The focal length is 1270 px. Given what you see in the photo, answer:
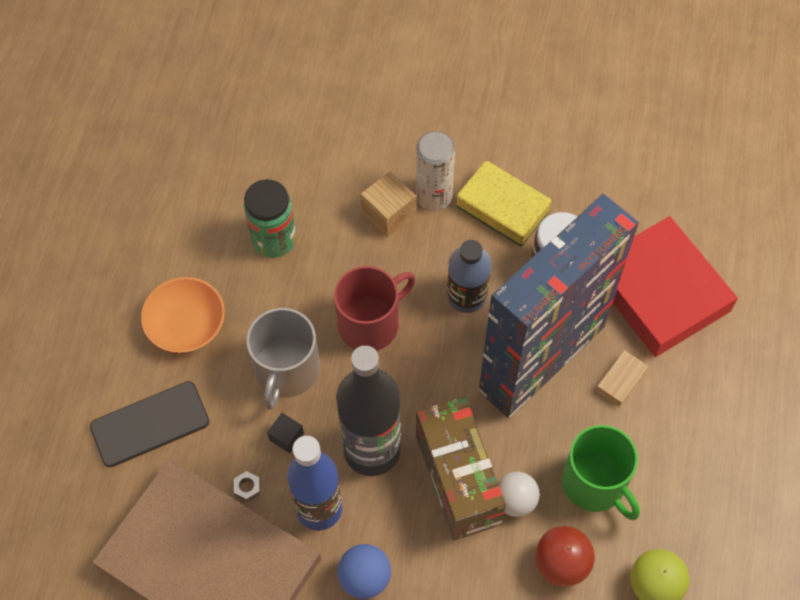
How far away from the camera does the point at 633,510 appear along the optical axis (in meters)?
1.57

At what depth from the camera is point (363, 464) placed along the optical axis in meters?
1.63

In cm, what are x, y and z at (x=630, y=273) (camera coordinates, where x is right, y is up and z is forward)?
(31.6, 3.6, 174.6)

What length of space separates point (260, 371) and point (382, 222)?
29.1 cm

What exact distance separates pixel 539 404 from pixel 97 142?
764 millimetres

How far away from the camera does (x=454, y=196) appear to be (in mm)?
1854

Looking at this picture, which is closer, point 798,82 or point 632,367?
point 632,367

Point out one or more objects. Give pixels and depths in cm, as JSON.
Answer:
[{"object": "bottle", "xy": [314, 485], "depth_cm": 149.5}, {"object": "block", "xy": [388, 204], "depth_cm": 178.4}]

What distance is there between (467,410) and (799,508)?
1.483 ft

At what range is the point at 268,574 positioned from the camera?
157.9cm

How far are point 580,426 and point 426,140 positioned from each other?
43.9cm

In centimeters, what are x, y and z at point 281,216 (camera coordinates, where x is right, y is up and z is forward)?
(-16.0, 11.3, 172.3)

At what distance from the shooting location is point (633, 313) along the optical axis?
172.8 centimetres

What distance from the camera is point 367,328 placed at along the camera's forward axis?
1.68 m

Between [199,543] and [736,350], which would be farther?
[736,350]

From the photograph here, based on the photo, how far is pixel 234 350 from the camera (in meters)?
1.75

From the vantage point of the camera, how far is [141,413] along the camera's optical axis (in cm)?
170.0
